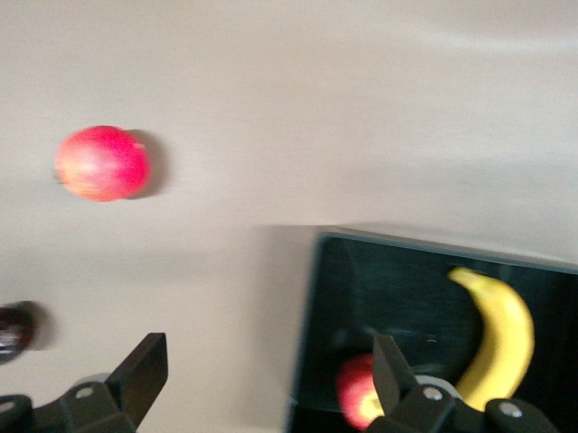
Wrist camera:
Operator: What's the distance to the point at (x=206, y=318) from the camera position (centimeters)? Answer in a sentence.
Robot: The distance between the lens and the point at (x=206, y=318) is 40.8 centimeters.
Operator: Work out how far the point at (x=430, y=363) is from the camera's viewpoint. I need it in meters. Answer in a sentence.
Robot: The point at (x=430, y=363) appears at a camera distance of 0.409 meters.
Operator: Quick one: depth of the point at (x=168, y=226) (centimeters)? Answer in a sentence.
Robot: From where the picture was taken, the point at (x=168, y=226) is about 39.3 centimeters away.
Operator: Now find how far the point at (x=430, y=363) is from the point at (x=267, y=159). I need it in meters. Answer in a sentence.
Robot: The direct distance between the point at (x=267, y=159) and the point at (x=430, y=363) works out to 0.303 meters.
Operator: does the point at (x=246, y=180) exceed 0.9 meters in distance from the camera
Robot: no
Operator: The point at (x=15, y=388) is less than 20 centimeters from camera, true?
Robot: no
